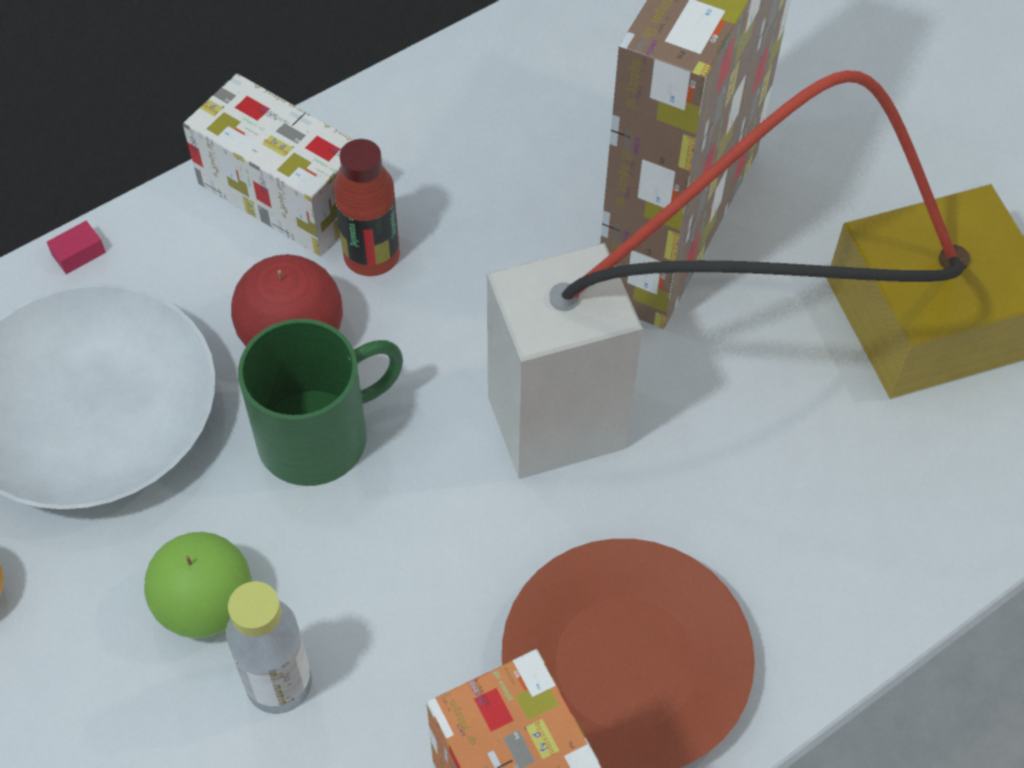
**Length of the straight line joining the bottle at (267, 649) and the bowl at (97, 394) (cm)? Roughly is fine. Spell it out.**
Thirty centimetres

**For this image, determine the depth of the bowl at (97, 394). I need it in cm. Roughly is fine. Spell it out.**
One hundred fifteen centimetres

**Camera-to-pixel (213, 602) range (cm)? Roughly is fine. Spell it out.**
One hundred one centimetres

